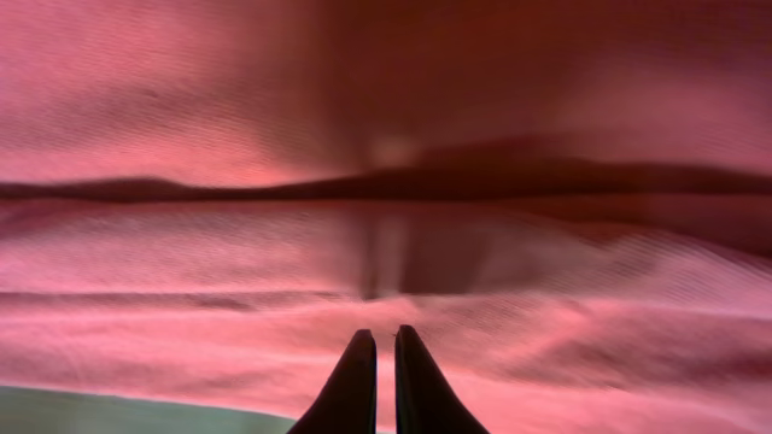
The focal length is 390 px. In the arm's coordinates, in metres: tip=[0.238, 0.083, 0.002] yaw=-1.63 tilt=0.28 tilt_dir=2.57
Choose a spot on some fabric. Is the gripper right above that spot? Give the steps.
Fabric: at (304, 170)
Where the gripper would land: (389, 313)
Gap right in the picture ~ -0.019 m
Gap up in the picture ~ 0.041 m
Picture right, in the arm's axes = (cos(yaw), sin(yaw)) = (cos(-1.63), sin(-1.63)) = (-0.059, -0.998)
Picture up, in the arm's axes = (-sin(yaw), cos(yaw)) = (0.998, -0.059)
Move = gap right * picture right + gap up * picture up = -0.019 * (-0.059, -0.998) + 0.041 * (0.998, -0.059) = (0.042, 0.017) m
Goal = tip + move = (0.238, 0.083) + (0.042, 0.017) = (0.280, 0.100) m
Length of the move = sqrt(0.042**2 + 0.017**2) = 0.045 m
Lined up (within 0.02 m)? 0.045 >= 0.02, so no
